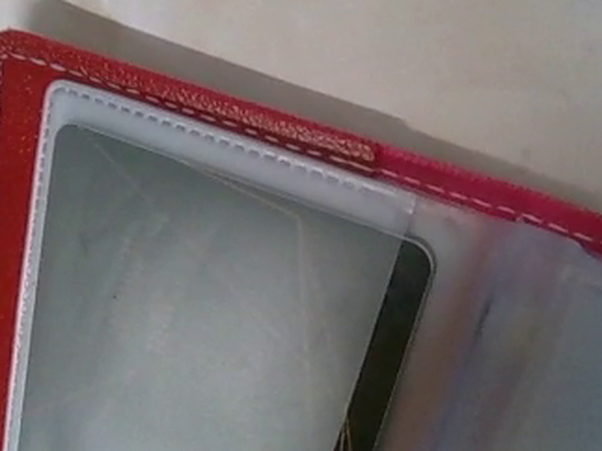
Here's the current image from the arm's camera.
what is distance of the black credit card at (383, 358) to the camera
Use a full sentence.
Seen from the camera, the black credit card at (383, 358) lies at a depth of 9.4 cm.

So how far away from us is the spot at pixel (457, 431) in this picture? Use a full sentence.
The camera is separated from the spot at pixel (457, 431) by 9.2 cm.

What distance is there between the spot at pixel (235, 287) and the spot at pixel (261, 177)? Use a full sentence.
The spot at pixel (235, 287) and the spot at pixel (261, 177) sit about 1.6 cm from each other.

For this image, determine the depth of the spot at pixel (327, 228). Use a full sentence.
The depth of the spot at pixel (327, 228) is 9.4 cm.

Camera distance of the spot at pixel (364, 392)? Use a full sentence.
The spot at pixel (364, 392) sits 9.6 cm from the camera.

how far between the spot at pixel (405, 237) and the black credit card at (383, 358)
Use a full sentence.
The spot at pixel (405, 237) and the black credit card at (383, 358) are 1.6 cm apart.

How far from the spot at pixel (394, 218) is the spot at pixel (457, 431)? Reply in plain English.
Straight-line distance, the spot at pixel (457, 431) to the spot at pixel (394, 218): 2.8 cm.

